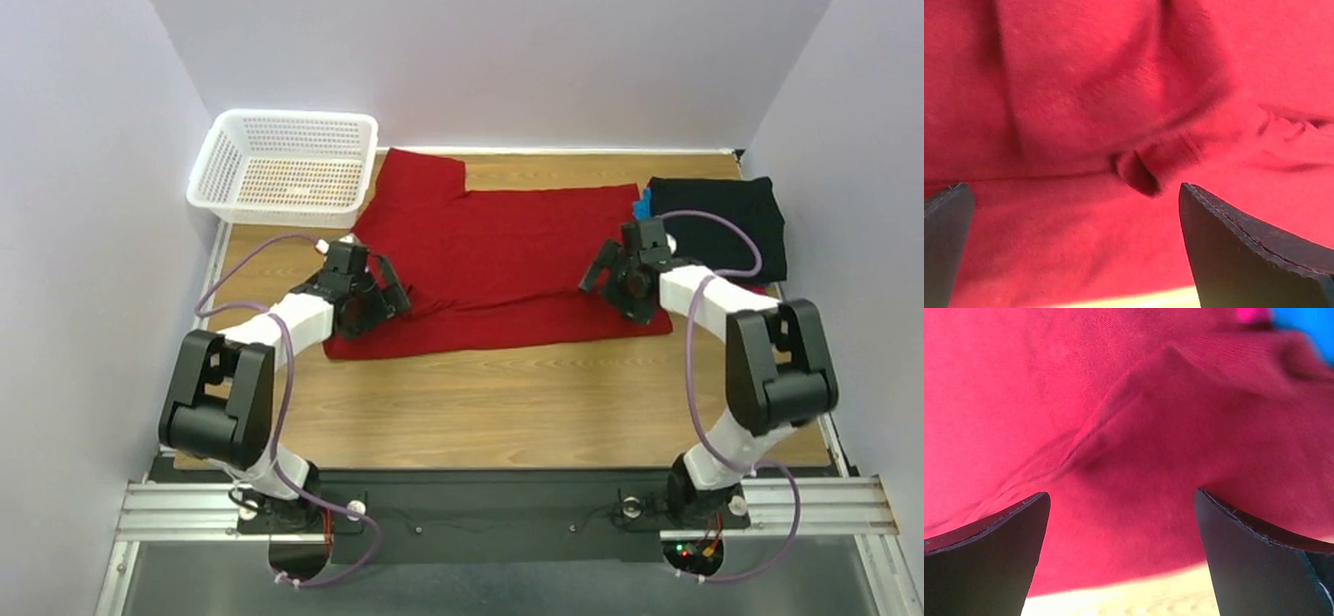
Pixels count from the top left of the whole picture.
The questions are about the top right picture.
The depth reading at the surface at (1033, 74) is 5.7 inches.
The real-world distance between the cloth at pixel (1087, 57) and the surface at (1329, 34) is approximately 5.6 inches.
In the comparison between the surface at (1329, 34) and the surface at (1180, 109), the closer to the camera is the surface at (1180, 109).
